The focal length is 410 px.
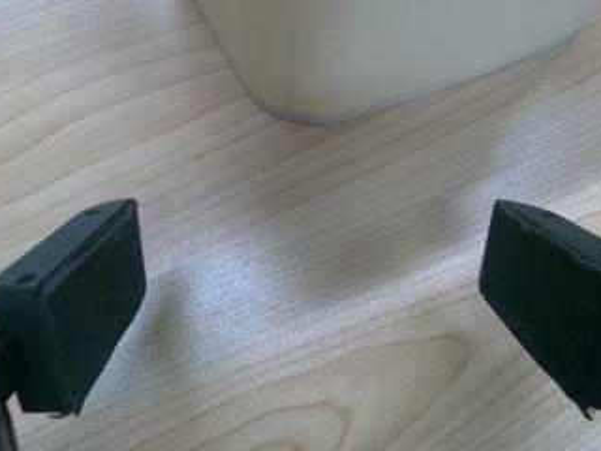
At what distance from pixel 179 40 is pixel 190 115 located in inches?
1.36

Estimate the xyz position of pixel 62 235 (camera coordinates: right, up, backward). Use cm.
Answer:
(-4.5, -0.2, -7.5)

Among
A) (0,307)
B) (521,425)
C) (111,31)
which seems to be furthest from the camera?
(111,31)

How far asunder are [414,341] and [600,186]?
7.6cm

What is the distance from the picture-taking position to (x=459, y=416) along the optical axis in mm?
96

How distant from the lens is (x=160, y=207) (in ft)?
0.379

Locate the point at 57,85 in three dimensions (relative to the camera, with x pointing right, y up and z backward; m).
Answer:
(-0.081, 0.047, -0.133)

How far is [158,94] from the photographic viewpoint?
0.435ft

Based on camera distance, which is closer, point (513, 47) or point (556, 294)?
point (556, 294)

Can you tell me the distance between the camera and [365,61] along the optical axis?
0.111m

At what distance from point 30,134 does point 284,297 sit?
0.095m

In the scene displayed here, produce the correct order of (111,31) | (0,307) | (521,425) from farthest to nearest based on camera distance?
(111,31) > (521,425) > (0,307)

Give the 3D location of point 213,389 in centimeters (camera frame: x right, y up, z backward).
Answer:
(-2.1, -3.9, -9.6)

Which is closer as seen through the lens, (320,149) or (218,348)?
(218,348)

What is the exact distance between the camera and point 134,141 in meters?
0.125

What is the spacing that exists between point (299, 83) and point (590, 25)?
11.9 cm

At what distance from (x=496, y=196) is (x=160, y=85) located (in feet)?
0.367

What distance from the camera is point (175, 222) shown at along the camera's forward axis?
114 millimetres

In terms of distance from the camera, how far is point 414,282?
0.109 m

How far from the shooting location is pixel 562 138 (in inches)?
5.14

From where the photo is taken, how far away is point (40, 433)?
3.59 inches

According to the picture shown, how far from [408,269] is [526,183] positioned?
0.047m
